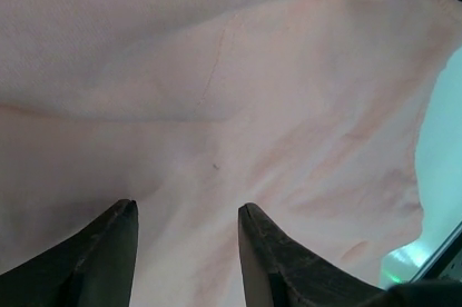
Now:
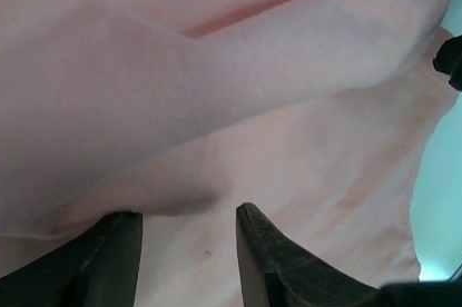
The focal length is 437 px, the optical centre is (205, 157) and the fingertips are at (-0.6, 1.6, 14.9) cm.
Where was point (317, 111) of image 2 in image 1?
[331, 27]
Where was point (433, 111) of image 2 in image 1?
[446, 44]
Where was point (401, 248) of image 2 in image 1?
[405, 191]
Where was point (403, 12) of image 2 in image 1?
out of view
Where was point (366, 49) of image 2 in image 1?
out of view
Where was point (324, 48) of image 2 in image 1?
out of view
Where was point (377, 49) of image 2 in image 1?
out of view
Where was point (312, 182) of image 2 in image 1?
[321, 107]
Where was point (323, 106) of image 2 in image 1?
[336, 23]
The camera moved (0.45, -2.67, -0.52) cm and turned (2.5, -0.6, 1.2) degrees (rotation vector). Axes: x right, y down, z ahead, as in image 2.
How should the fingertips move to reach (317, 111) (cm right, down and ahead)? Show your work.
Same point in image 1: (331, 27)
Lens distortion: small
With the camera's turn undone = (331, 27) rotated by (-2.5, 0.6, -1.2) degrees = (332, 45)
Parallax in y = 45 − 111 = -66 px
Pixels from centre = 45 − 157 = -112 px
Depth = (focal length × move down − pixels from centre × move ahead) / parallax = (437 × (-2.67) − (-112) × (-0.52)) / (-66) = (-1166.79 − 58.24) / (-66) = -1225.03 / (-66) = 18.6 cm
Right of the camera = (x − centre x) × depth / focal length = (317 − 205) × 18.6 / 437 = 4.8 cm
Down from the camera = (y − centre y) × depth / focal length = (111 − 157) × 18.6 / 437 = -2.0 cm
Offset = (right, down, depth) − fingertips = (4.8, -2.0, 18.6) − (-0.6, 1.6, 14.9) = (5.4, -3.6, 3.7) cm
Is that point where the fingertips would close? no
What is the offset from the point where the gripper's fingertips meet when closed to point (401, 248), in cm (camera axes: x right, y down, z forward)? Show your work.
Same point in image 1: (405, 191)
Lens distortion: small
With the camera's turn undone = (405, 191) rotated by (-2.5, 0.6, -1.2) degrees = (412, 206)
Parallax in y = 206 − 248 = -42 px
Pixels from centre = 206 − 157 = 49 px
Depth = (focal length × move down − pixels from centre × move ahead) / parallax = (437 × (-2.67) − 49 × (-0.52)) / (-42) = (-1166.79 − (-25.48)) / (-42) = -1141.31 / (-42) = 27.2 cm
Right of the camera = (x − centre x) × depth / focal length = (401 − 205) × 27.2 / 437 = 12.2 cm
Down from the camera = (y − centre y) × depth / focal length = (248 − 157) × 27.2 / 437 = 5.7 cm
Offset = (right, down, depth) − fingertips = (12.2, 5.7, 27.2) − (-0.6, 1.6, 14.9) = (12.8, 4.1, 12.3) cm
Is that point where the fingertips would close? no
